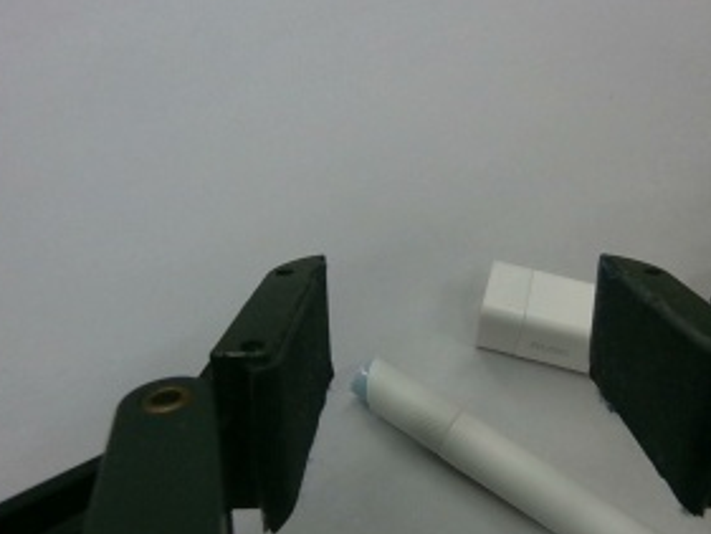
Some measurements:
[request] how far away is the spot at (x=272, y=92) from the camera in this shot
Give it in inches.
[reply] 9.4 in
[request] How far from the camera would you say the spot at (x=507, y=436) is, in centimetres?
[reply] 14.4 cm
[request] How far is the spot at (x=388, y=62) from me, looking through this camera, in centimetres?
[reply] 25.1 cm
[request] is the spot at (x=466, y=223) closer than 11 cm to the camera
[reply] Nope
